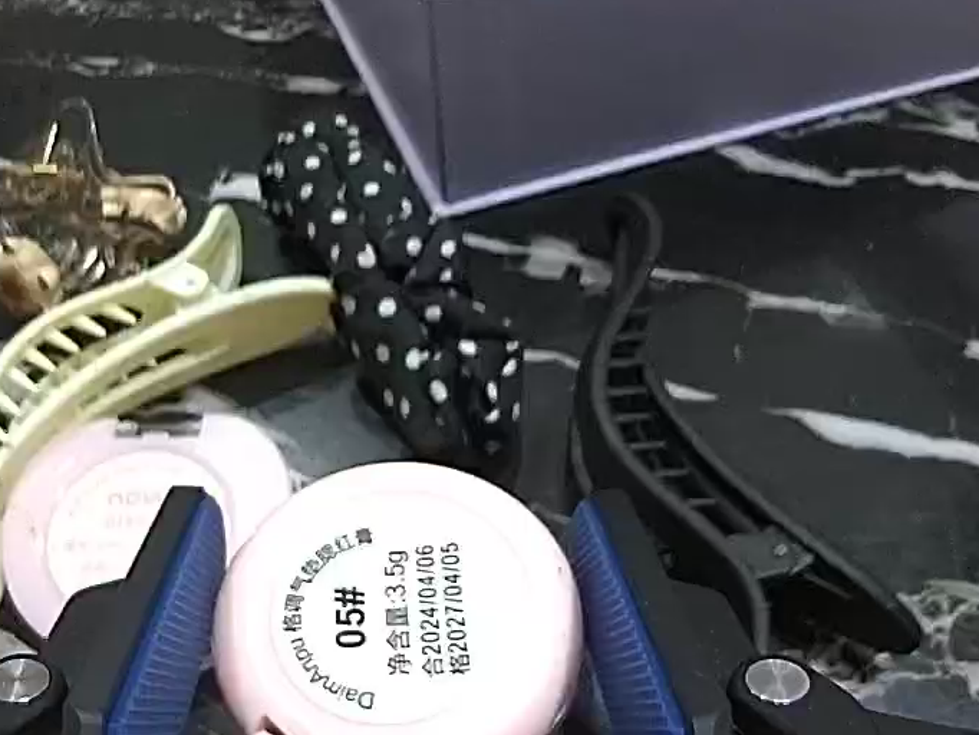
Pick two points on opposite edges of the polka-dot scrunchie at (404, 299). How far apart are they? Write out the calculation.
Physical span ≈ 2.7 cm
Edges: (338, 333), (466, 263)
Span in the image = √((466 - 338)² + (333 - 263)²) = 146 px
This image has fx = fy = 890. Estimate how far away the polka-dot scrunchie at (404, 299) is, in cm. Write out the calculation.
Distance = focal length × physical span / span in the image = 890 × 2.7 / 146 = 16.5 cm
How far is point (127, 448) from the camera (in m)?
0.157
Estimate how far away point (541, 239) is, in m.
0.201
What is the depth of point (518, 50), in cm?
18.4
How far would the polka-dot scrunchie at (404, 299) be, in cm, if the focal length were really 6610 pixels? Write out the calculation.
Distance = focal length × physical span / span in the image = 6610 × 2.7 / 146 = 122.2 cm
